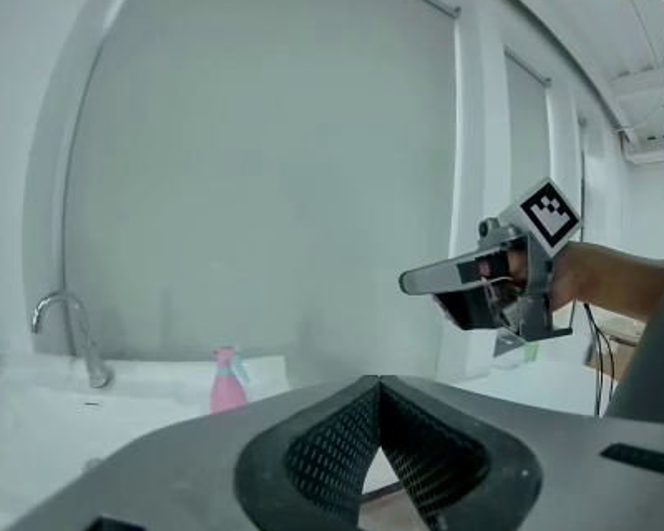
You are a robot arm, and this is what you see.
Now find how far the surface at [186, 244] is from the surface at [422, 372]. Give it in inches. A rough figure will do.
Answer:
45 inches
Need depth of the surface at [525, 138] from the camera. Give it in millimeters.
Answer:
1201 millimeters
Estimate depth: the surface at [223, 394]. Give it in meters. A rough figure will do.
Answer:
0.46 meters
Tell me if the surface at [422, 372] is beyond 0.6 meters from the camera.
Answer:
yep
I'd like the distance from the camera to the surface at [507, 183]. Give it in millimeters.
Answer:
957 millimeters
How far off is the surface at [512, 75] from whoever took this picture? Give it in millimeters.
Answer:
1111 millimeters
